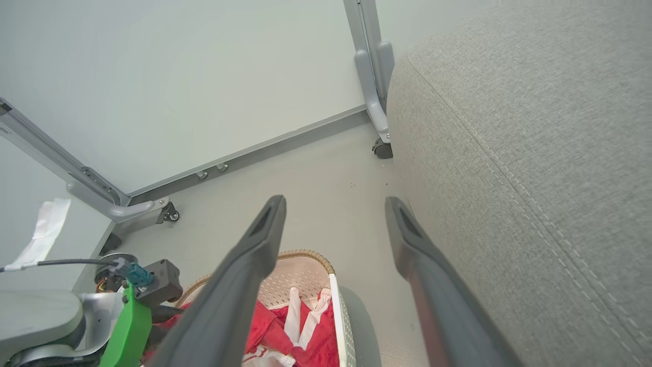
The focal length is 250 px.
| closest to lens, the point at (564, 291) or the seat seen at (535, 128) | point at (564, 291) |
| estimated depth of the point at (484, 69) (centimeters) | 24.3 |
| proximity winner the point at (406, 122) vs the basket seen at (305, 276) | point at (406, 122) |
| the point at (82, 23) camera distance (centimeters) | 55.8 |
| depth of the point at (515, 295) (centimeters) | 16.0 |
